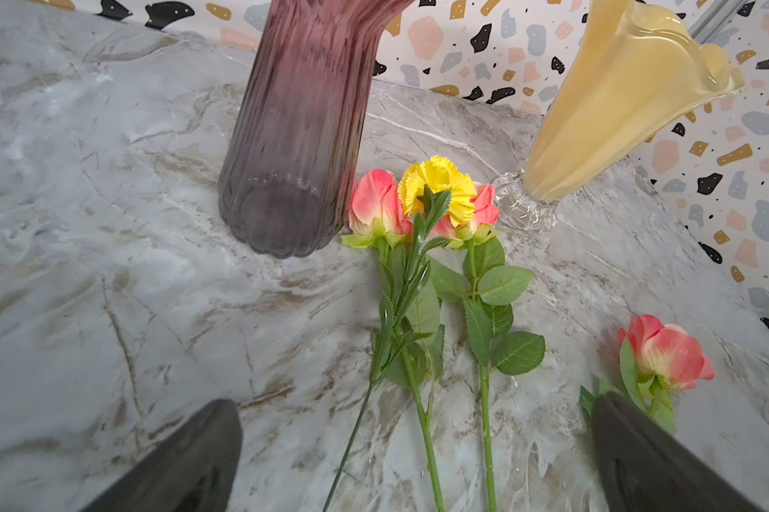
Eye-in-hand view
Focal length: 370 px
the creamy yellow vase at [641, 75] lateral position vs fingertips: 18.7 cm to the right.
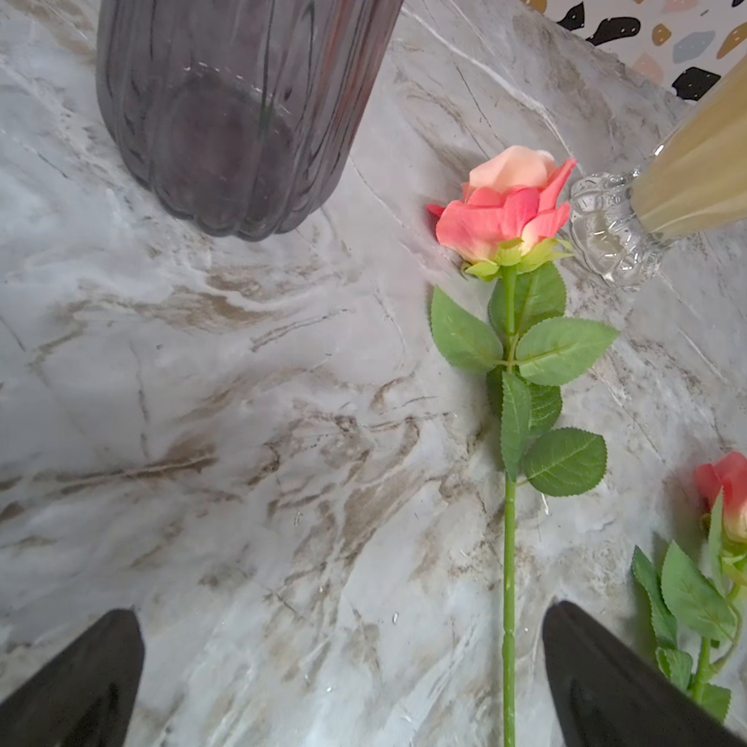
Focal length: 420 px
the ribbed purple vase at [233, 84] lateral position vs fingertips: 3.3 cm to the left.
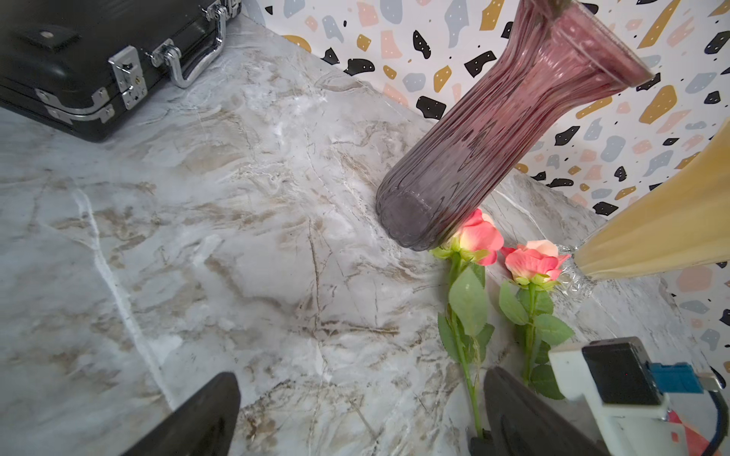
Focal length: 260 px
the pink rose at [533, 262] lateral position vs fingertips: 21.5 cm to the right.
